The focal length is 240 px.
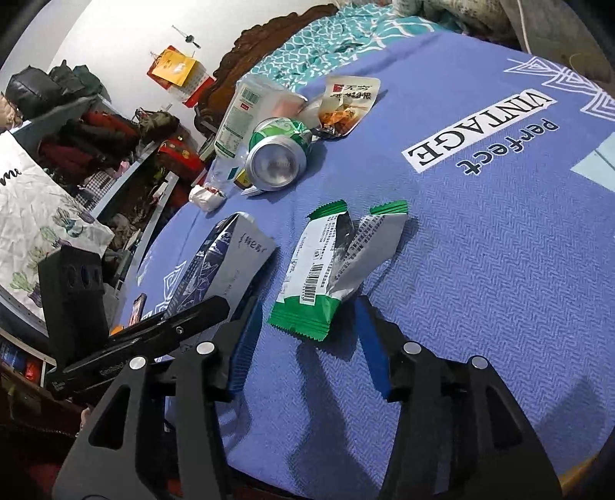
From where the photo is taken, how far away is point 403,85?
0.244 metres

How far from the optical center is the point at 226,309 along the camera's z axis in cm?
15.7

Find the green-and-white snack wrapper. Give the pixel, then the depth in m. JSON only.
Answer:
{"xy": [327, 269], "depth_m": 0.127}

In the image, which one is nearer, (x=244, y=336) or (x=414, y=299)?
(x=244, y=336)

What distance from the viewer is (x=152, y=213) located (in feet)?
4.397

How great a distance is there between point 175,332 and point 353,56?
70.0cm

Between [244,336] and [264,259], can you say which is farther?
[264,259]

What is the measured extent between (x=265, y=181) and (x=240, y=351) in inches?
7.74

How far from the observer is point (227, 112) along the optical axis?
0.281 m

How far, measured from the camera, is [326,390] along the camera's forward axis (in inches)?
4.36

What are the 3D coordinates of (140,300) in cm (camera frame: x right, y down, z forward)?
(-36.6, 11.5, 42.0)

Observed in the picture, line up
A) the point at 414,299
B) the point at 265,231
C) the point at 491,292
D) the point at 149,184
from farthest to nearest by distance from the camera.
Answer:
the point at 149,184 > the point at 265,231 > the point at 414,299 > the point at 491,292

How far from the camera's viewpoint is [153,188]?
5.240 feet

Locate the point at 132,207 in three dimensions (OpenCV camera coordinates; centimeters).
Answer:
(-126.6, -29.4, 136.6)

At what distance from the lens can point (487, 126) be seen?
12.5 centimetres

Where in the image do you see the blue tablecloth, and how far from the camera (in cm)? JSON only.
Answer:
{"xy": [481, 269], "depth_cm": 9.2}

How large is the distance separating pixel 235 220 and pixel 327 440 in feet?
0.515

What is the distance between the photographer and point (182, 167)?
5.798ft

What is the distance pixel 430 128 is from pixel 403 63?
25.7 cm
